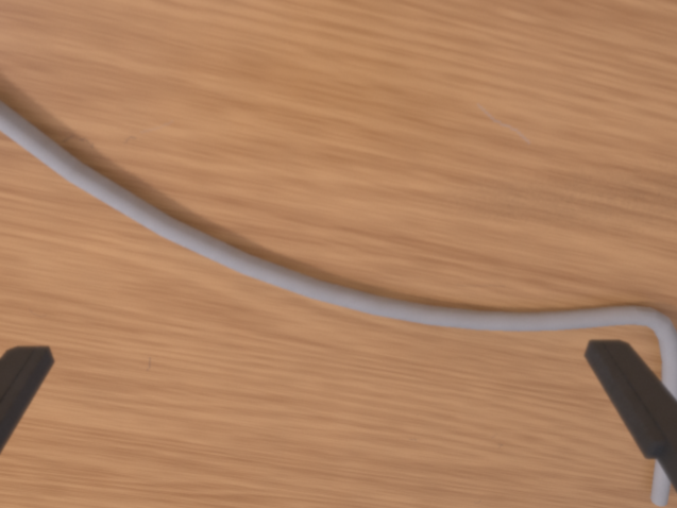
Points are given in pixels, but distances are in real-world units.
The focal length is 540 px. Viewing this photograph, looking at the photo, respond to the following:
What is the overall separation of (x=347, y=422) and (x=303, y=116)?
111 mm

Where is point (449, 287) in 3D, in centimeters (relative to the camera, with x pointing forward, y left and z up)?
(16.4, -3.4, -1.0)

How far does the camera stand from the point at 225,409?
7.45 inches

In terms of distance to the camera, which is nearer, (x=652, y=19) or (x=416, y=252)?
(x=652, y=19)

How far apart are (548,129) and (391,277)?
60 millimetres

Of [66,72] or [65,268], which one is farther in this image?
[65,268]

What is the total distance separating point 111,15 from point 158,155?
0.114ft

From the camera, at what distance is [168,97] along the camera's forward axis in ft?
0.44

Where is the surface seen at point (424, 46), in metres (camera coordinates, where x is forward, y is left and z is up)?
(0.130, -0.021, 0.050)

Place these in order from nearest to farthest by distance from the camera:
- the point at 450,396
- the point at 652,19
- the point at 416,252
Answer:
the point at 652,19, the point at 416,252, the point at 450,396

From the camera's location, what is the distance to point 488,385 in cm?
18.5

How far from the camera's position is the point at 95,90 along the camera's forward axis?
0.440 ft

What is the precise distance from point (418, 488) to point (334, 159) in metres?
0.14

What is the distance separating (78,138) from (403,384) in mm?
125

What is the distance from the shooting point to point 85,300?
16.5cm

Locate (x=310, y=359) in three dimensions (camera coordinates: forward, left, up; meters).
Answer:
(0.178, 0.009, -0.035)

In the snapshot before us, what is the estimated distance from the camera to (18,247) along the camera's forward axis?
0.511 ft

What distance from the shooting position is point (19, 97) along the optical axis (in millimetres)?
135

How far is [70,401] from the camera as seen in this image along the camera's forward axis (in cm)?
18.6

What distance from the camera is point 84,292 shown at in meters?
0.16

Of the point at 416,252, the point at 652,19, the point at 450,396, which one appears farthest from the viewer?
the point at 450,396

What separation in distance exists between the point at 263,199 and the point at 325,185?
0.059 ft

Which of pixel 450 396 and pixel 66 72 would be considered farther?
pixel 450 396
